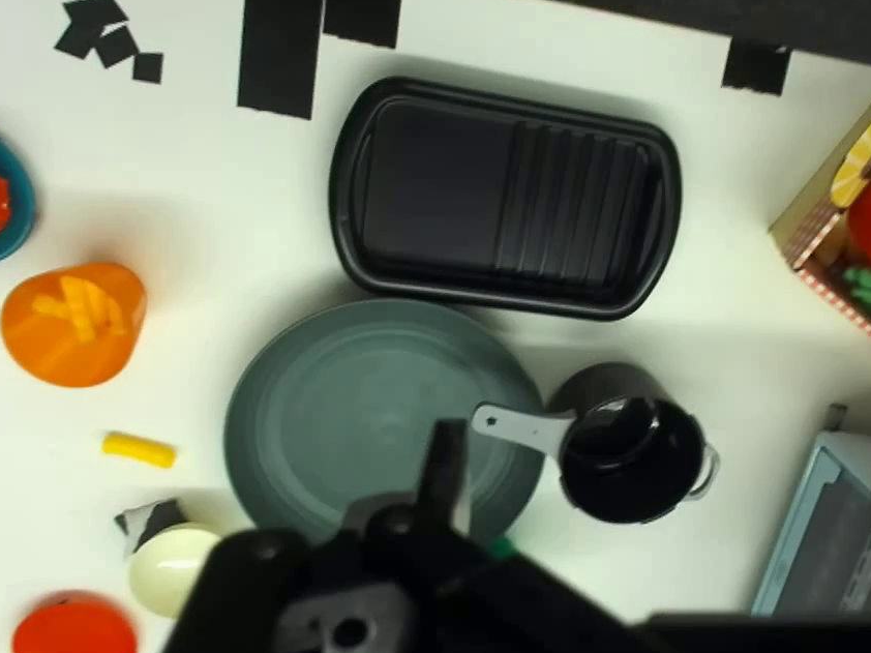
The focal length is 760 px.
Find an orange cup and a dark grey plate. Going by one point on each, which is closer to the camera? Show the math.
Orange cup: pixel (42, 338), depth ≈ 50.3 cm
Dark grey plate: pixel (343, 406), depth ≈ 61.6 cm
Depths: 50.3 < 61.6
Closer to the camera: orange cup
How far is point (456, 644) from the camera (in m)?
0.094
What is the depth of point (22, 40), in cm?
48.7
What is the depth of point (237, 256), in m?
0.561
